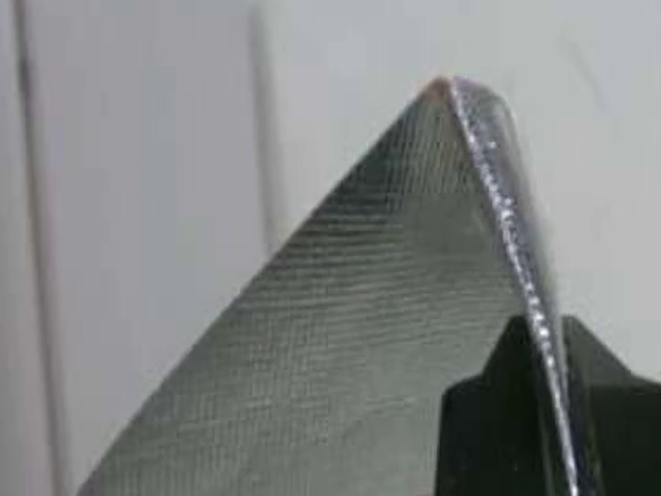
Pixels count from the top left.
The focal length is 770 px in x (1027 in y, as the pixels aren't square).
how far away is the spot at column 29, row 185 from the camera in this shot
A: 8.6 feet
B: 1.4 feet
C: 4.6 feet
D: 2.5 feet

C

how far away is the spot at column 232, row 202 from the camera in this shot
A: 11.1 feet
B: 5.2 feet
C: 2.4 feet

B

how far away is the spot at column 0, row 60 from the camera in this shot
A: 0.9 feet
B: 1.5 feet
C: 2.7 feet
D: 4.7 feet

D

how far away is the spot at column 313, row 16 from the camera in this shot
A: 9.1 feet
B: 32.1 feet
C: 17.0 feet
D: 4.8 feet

D

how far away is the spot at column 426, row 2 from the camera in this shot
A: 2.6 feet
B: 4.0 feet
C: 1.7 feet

B

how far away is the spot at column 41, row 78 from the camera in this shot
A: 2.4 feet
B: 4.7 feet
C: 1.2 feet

B

